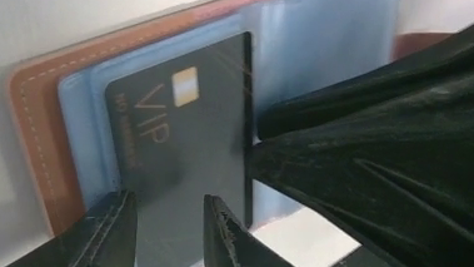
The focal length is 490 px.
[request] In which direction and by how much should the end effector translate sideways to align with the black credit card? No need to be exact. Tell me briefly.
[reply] Roughly 4 millimeters right.
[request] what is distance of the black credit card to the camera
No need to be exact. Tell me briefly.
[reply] The depth is 154 millimeters.
